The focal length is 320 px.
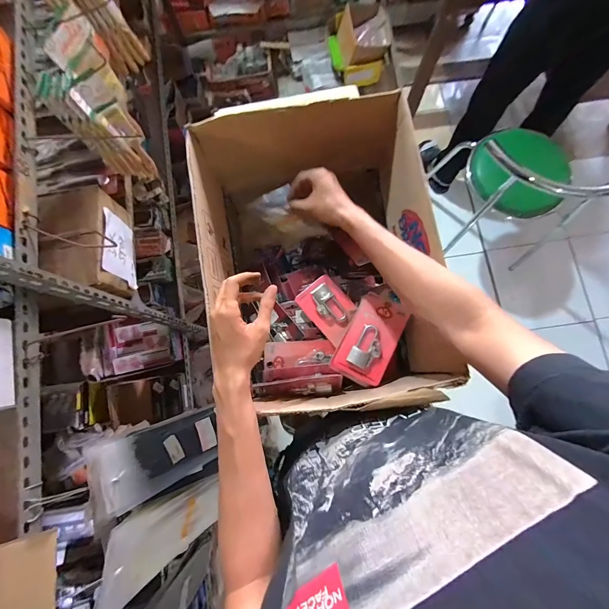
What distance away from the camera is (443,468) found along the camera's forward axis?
0.262 m

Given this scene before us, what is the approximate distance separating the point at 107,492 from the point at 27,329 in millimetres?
253

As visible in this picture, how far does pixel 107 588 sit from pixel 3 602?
0.336 ft

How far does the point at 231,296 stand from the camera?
0.391 meters

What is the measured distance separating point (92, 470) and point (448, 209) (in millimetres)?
1724

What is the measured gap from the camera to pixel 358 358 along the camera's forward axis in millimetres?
519

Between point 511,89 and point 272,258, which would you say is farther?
point 511,89

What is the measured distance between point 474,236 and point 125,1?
5.592 feet

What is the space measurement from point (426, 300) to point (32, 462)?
541 millimetres

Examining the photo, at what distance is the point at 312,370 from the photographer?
555mm

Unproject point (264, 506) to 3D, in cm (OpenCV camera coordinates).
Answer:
(-4.6, 23.3, 36.7)

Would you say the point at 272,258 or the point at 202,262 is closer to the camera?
the point at 202,262

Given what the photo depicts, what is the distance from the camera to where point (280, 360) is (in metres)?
0.560

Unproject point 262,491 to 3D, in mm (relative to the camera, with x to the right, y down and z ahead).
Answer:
(-49, 220, 373)

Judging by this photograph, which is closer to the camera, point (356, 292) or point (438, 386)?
point (438, 386)

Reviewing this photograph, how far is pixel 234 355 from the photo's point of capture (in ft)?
1.266

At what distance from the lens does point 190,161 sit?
1.556 feet

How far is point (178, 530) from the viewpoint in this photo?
0.537 meters

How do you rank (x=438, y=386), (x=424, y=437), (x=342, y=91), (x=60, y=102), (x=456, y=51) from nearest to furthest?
(x=424, y=437), (x=438, y=386), (x=60, y=102), (x=342, y=91), (x=456, y=51)

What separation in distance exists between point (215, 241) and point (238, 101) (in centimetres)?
151.4

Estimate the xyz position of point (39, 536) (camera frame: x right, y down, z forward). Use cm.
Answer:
(-31.3, 27.4, 37.5)

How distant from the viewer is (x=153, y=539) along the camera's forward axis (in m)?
0.496

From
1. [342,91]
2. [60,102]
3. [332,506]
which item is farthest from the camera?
[342,91]
